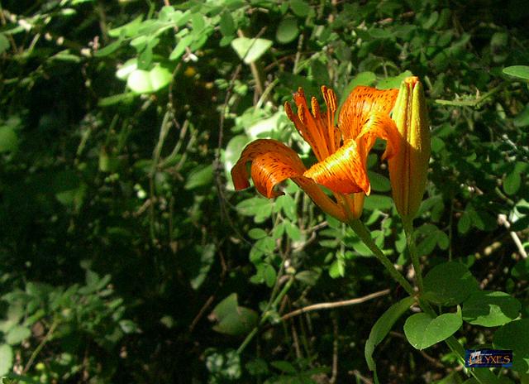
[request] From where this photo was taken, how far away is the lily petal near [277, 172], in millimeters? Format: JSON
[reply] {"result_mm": 501}
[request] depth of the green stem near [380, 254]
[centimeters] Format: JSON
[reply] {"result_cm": 52.9}
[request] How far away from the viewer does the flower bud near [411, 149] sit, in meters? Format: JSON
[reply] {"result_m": 0.509}
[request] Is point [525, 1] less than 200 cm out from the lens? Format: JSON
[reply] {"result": true}
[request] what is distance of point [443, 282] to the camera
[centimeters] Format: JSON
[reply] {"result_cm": 52.9}
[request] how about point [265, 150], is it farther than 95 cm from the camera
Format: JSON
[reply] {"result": false}
